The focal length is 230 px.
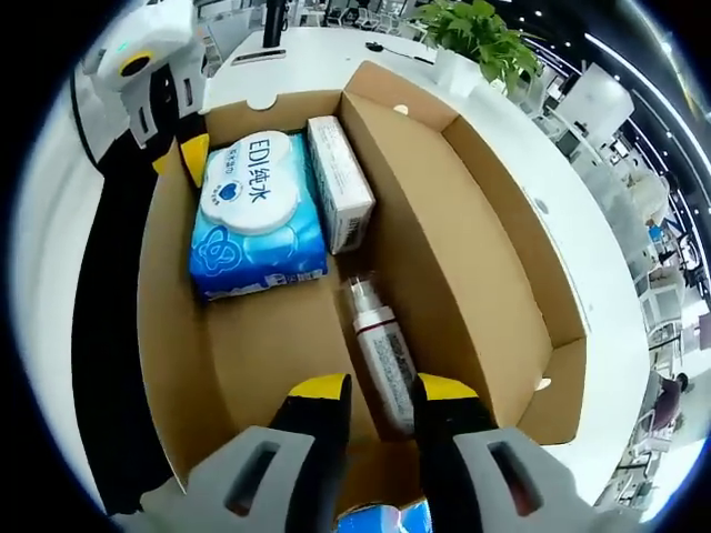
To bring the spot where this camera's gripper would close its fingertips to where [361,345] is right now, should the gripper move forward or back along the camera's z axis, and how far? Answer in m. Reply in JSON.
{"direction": "forward", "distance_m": 0.031}

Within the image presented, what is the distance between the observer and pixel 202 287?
0.431ft

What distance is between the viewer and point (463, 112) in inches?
17.36

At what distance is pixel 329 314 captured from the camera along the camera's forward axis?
0.593 ft

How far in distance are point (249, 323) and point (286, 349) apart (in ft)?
0.115

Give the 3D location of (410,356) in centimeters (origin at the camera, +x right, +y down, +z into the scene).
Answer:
(2.7, 5.8, 15.2)

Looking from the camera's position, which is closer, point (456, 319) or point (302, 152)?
point (456, 319)

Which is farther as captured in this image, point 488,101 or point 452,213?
point 488,101

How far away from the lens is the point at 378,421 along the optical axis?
154mm

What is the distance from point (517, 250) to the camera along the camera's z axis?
211mm

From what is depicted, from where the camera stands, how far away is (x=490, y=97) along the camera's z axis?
2.109ft

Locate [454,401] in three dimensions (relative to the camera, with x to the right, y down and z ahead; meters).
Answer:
(0.032, 0.050, 0.077)

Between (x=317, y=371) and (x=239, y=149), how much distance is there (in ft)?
0.631

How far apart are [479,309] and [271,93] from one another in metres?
0.456

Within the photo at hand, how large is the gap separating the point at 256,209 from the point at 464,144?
245 millimetres

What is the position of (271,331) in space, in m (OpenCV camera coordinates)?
(-0.076, 0.045, 0.164)

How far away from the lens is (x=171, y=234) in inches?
4.59

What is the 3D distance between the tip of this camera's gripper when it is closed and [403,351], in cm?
2.7

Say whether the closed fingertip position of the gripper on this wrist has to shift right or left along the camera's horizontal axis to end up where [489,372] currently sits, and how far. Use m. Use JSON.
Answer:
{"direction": "right", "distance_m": 0.046}

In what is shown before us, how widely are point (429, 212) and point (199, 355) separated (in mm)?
180

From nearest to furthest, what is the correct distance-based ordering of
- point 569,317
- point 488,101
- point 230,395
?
1. point 230,395
2. point 569,317
3. point 488,101

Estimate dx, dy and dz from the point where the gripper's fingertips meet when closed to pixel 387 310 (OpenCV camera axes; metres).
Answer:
(0.000, -0.029, 0.035)

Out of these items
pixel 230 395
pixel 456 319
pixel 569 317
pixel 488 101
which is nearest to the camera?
pixel 456 319

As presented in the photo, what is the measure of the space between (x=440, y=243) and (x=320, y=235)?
77mm

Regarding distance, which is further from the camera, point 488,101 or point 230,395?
point 488,101

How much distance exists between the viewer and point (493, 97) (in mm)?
665

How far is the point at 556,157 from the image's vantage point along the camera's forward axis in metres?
0.569
